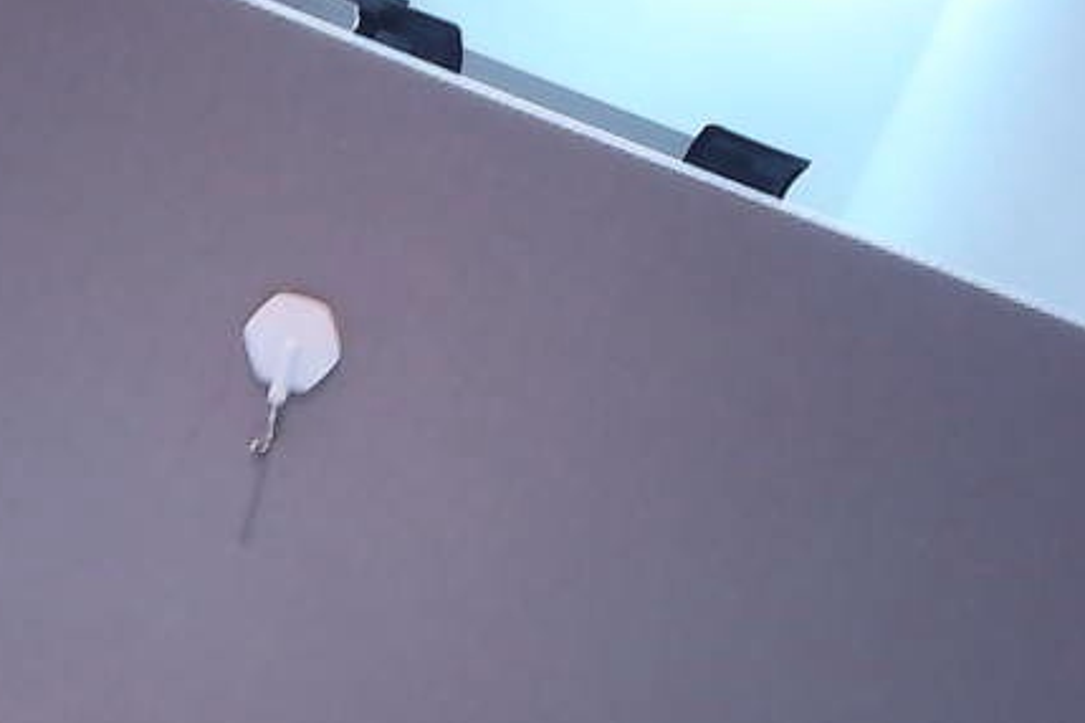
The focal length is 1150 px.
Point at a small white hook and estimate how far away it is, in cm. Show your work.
Pixel: (292, 345)
Edge pixels: (255, 375), (335, 368)
Apparent size = √((335 − 255)² + (375 − 368)²) = 80 px
Real size ≈ 2.7 cm
Distance = focal length × real size ÷ apparent size = 1150 × 2.7 ÷ 80 = 38.8 cm
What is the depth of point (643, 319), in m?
0.348
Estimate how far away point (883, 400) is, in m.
0.345
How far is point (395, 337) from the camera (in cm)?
36.2
